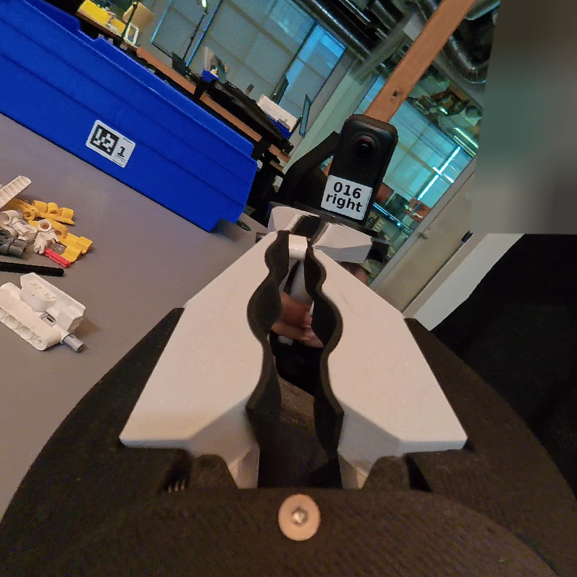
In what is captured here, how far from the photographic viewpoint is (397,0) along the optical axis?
3769 millimetres

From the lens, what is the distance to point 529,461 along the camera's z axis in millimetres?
60

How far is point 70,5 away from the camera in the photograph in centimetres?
192.0

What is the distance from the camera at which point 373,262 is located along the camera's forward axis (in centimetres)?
480.5

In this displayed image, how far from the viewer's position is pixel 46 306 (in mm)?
175

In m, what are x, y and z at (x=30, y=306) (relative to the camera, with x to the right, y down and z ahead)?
(-0.124, 0.008, 0.175)

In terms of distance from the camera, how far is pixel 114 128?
0.36m

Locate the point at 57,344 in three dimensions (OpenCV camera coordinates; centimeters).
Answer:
(-11.1, 2.7, 17.5)

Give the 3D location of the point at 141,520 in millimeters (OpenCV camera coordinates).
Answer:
(-21, 33, 52)

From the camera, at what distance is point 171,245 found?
0.34m

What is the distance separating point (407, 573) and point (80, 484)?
0.05 meters

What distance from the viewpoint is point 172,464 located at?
6.2cm

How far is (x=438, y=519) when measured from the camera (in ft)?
0.16
